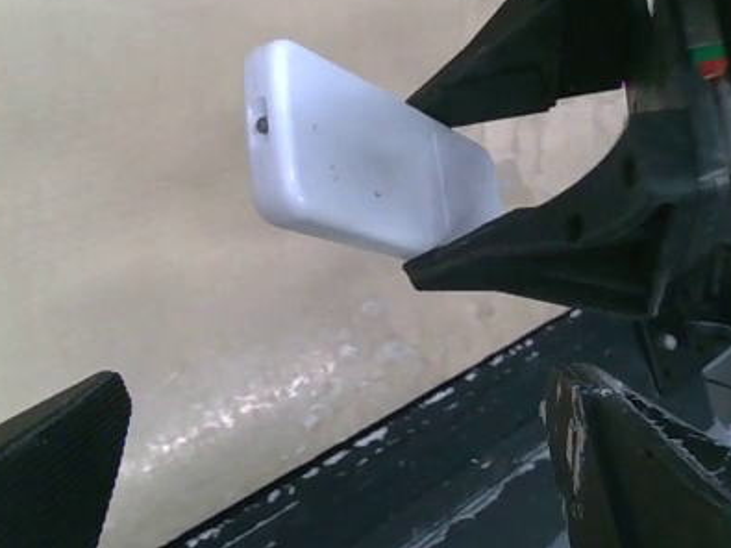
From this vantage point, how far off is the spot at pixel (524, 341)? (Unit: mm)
452 millimeters

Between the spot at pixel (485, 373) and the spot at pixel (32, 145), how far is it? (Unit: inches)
10 inches

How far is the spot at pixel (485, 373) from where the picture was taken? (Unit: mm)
434 millimeters

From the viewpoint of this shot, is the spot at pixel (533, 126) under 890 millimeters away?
yes

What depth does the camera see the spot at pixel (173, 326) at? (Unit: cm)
34 centimeters

